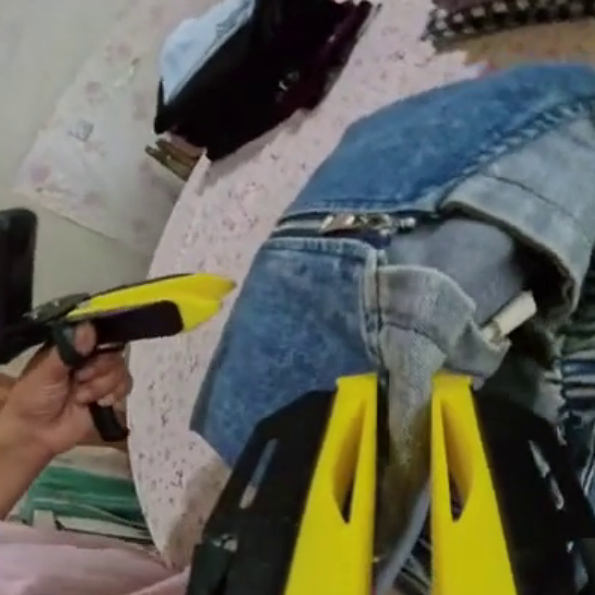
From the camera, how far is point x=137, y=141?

251.4 centimetres

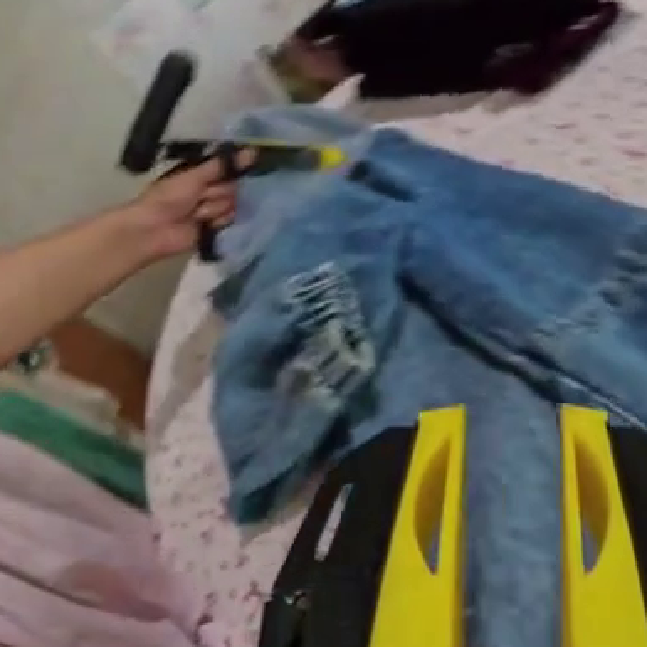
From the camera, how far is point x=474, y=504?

27.9 centimetres

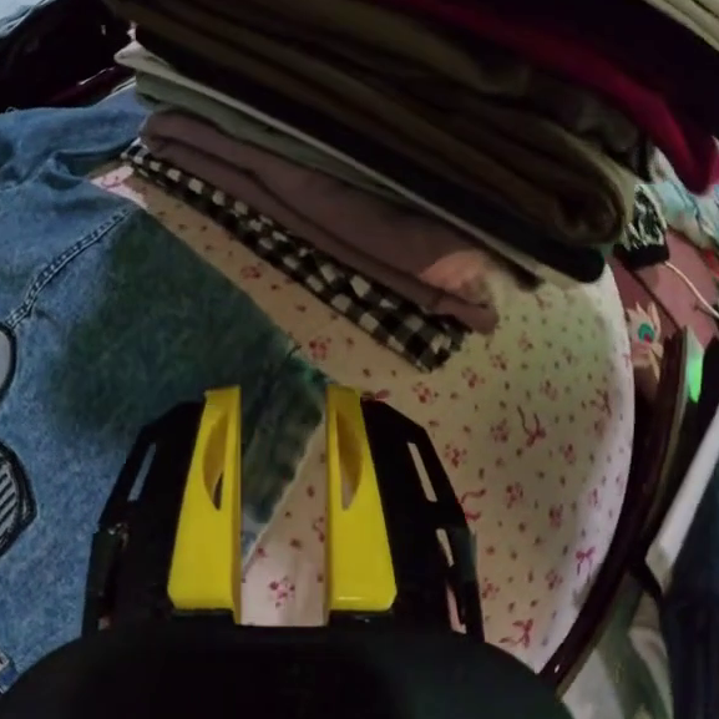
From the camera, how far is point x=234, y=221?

33.0 centimetres

